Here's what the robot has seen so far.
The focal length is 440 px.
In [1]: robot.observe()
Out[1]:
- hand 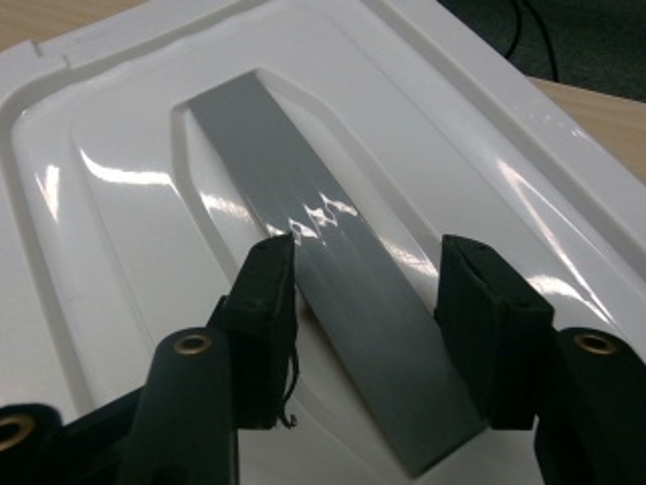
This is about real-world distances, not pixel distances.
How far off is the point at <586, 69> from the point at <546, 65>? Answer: Just about 10.6 cm.
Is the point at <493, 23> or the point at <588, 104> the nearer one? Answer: It looks like the point at <588, 104> is nearer.
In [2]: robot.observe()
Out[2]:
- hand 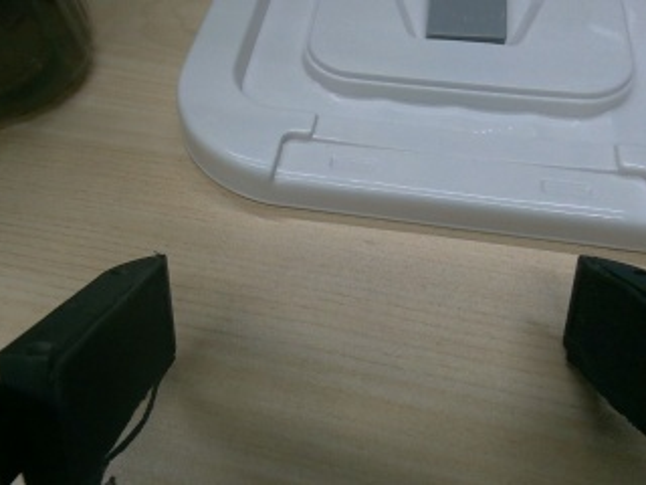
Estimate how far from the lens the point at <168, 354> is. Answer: The depth is 7.9 cm.
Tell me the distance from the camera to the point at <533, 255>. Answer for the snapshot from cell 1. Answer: It's roughly 16.7 cm from the lens.
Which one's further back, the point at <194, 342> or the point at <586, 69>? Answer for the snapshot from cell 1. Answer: The farther one is the point at <586, 69>.
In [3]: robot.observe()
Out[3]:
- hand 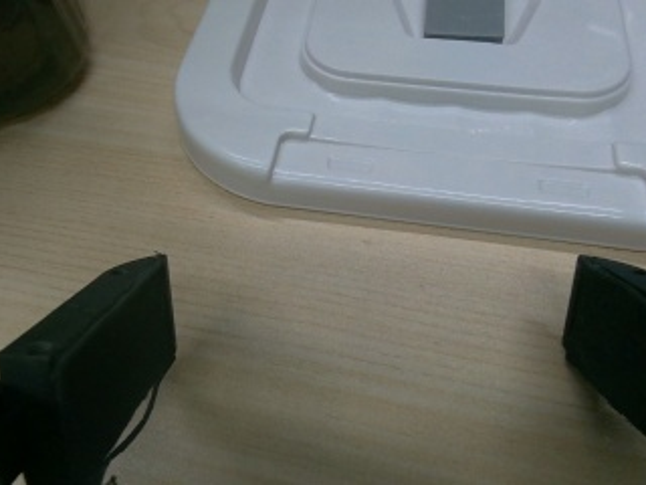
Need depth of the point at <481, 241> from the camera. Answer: Its depth is about 11.3 cm.
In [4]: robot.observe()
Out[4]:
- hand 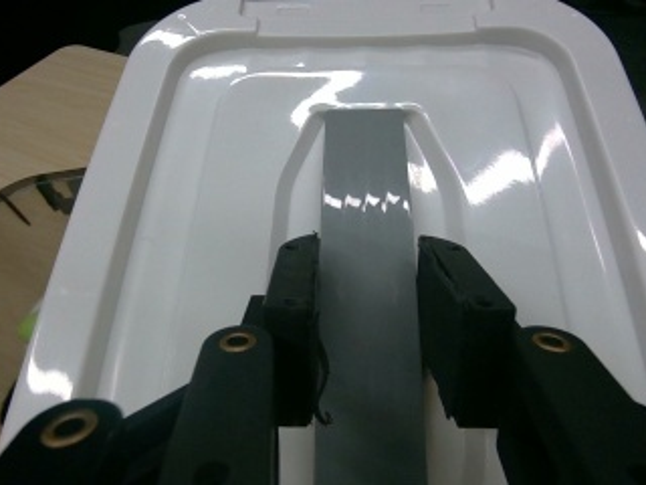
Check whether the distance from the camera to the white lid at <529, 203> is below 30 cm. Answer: yes
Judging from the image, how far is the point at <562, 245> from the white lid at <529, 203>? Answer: I get 2.0 cm.
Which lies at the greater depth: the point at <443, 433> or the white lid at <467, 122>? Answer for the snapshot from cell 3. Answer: The white lid at <467, 122> lies farther out.
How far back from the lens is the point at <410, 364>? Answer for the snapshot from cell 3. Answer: 9.9 cm.
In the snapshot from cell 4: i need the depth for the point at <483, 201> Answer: 16.9 cm from the camera.
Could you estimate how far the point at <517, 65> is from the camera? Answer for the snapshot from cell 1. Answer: Estimated at 117.4 cm.
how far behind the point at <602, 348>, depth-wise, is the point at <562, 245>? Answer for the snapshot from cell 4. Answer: 3.0 cm more distance.
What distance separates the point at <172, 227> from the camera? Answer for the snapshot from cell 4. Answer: I'd estimate 17.4 cm.
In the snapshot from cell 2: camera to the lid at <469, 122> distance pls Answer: Roughly 12.6 cm from the viewpoint.
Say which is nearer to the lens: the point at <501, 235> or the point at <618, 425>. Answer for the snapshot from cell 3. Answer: It's the point at <618, 425>.
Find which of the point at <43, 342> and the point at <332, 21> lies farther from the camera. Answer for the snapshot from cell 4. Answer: I think the point at <332, 21>.
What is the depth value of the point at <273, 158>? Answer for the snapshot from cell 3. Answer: Close to 11.7 cm.
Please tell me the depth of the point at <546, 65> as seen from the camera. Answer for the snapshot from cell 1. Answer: Around 117.0 cm.
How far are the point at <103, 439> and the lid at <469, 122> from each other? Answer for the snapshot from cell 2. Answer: About 11.6 cm.
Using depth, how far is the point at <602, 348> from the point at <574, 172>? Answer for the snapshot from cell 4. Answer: Straight line: 7.5 cm.
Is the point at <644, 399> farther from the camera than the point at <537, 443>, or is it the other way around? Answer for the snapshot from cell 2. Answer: That would be the point at <537, 443>.
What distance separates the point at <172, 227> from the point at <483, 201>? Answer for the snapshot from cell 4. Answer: roughly 12.2 cm
